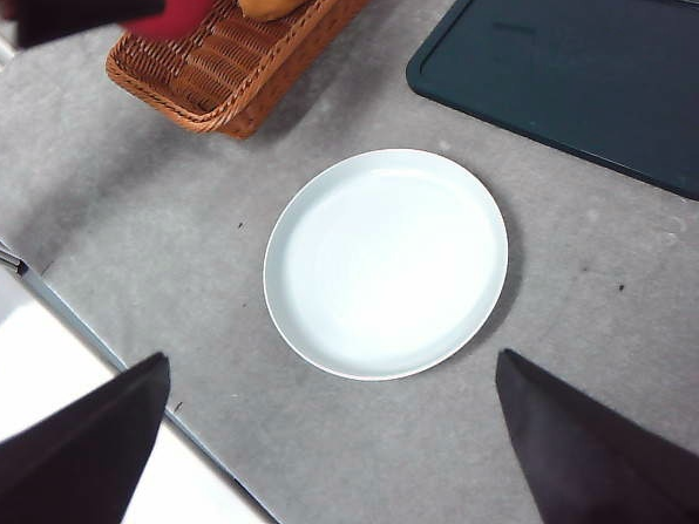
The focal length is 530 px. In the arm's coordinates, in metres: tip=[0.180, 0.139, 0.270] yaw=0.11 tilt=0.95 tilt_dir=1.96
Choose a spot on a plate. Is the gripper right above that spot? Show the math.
Plate: at (385, 262)
Where the gripper would land: (478, 483)
Error right in the picture ≈ -0.047 m
Error up in the picture ≈ 0.154 m
Picture right, in the arm's axes = (cos(yaw), sin(yaw)) = (cos(0.11), sin(0.11)) = (0.994, 0.110)
Picture up, in the arm's axes = (-sin(yaw), cos(yaw)) = (-0.110, 0.994)
Move = error right · picture right + error up · picture up = -0.047 · (0.994, 0.110) + 0.154 · (-0.110, 0.994) = (-0.064, 0.148) m
Target = tip + move = (0.180, 0.139) + (-0.064, 0.148) = (0.116, 0.287) m
Length of the move = √((-0.064)² + 0.148²) = 0.161 m
Lined up (within 0.02 m)? 0.161 ≥ 0.02, so no
